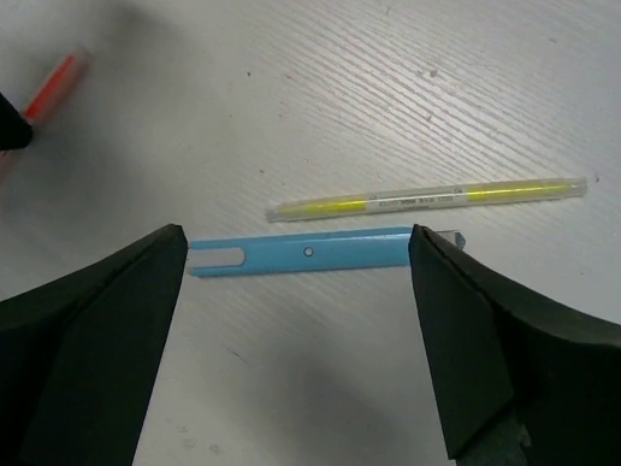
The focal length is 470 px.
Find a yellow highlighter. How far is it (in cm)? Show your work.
Location: (537, 189)
Edges: (266, 211), (586, 185)
Apparent size = sqrt((586 - 266)^2 + (211 - 185)^2) = 321 px
Real size ≈ 15.3 cm
Distance = focal length * real size / apparent size = 470 * 15.3 / 321 = 22.4 cm
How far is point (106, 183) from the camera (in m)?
0.27
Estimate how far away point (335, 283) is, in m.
0.24
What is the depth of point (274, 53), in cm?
25.3
